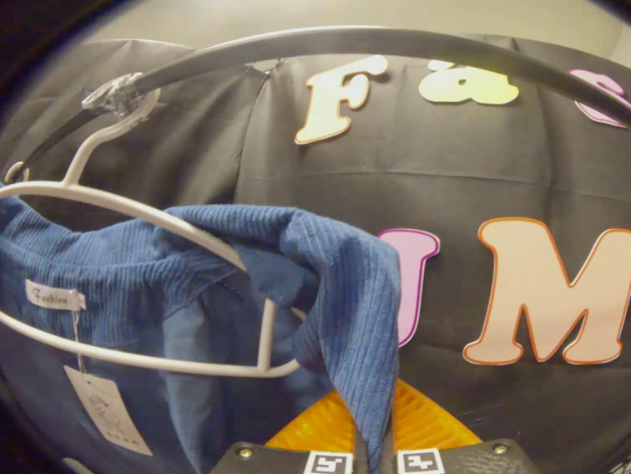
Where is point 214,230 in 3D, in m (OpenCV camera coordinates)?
(-0.050, -0.005, 0.125)

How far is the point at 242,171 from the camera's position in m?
0.843

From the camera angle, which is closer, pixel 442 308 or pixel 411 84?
pixel 442 308

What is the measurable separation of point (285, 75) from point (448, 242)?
3.050 feet

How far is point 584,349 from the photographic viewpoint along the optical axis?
9.94 inches

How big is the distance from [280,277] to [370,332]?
0.049m

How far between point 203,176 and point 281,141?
10.48 inches

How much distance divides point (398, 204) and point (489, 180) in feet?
0.633

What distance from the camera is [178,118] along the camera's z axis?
26.79 inches

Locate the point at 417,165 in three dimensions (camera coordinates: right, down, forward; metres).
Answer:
(0.205, -0.176, 0.507)

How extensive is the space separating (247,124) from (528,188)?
0.890m

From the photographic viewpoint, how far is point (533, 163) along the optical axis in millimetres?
365

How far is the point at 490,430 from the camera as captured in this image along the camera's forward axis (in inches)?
12.74

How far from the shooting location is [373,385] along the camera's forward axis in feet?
0.279

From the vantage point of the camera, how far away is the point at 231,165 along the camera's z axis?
819 mm

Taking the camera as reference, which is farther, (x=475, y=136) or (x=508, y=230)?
(x=475, y=136)

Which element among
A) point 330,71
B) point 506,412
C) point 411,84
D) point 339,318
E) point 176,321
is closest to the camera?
point 339,318

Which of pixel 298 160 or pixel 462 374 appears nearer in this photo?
pixel 462 374

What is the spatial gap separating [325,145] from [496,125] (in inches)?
16.54

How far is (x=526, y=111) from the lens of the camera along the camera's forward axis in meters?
0.378

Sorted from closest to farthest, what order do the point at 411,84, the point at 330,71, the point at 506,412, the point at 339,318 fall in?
1. the point at 339,318
2. the point at 506,412
3. the point at 411,84
4. the point at 330,71

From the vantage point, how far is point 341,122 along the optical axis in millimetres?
649

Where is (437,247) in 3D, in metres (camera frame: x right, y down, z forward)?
(0.219, 0.017, 0.440)
